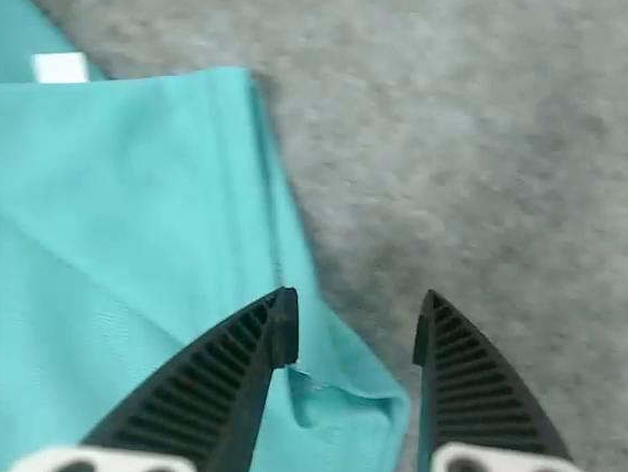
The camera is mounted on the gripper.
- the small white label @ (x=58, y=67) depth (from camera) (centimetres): 16.8
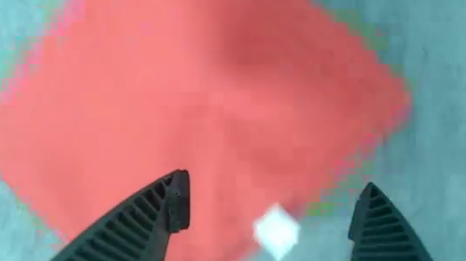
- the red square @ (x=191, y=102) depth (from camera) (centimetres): 19.8
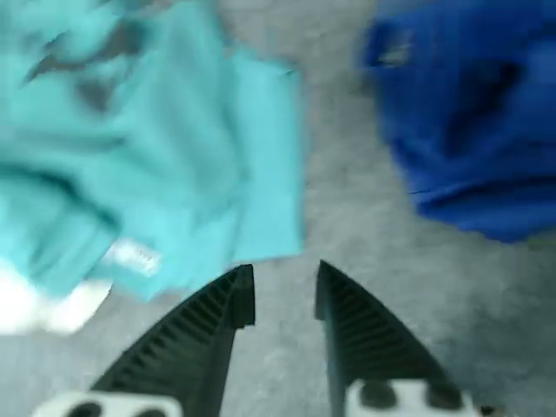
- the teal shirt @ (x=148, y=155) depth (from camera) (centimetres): 21.3
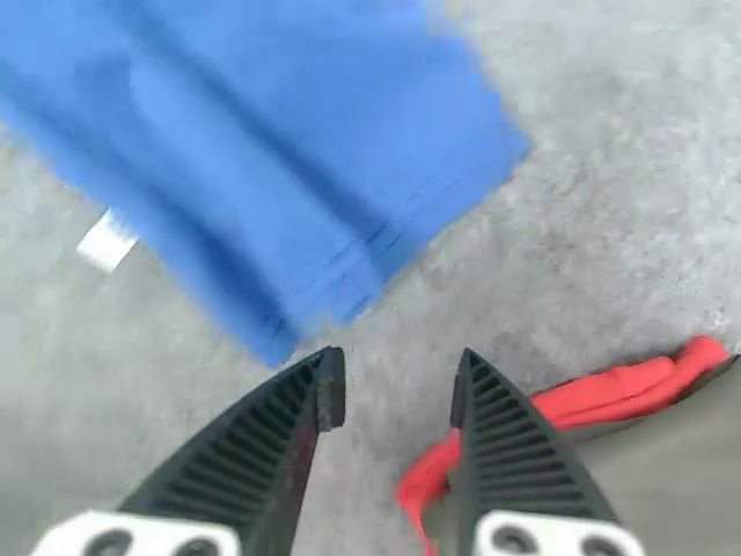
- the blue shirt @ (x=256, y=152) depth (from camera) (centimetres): 19.8
